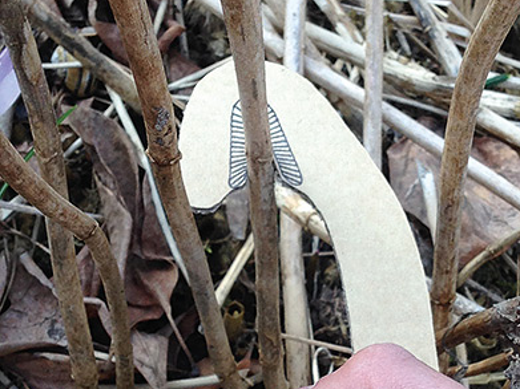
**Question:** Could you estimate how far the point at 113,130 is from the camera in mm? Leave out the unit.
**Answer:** 492

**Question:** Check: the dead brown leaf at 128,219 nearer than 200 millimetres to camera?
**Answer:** no

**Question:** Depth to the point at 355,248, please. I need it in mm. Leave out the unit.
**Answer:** 426

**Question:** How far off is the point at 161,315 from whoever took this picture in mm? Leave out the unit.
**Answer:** 478

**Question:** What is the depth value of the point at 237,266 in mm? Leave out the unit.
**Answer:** 488

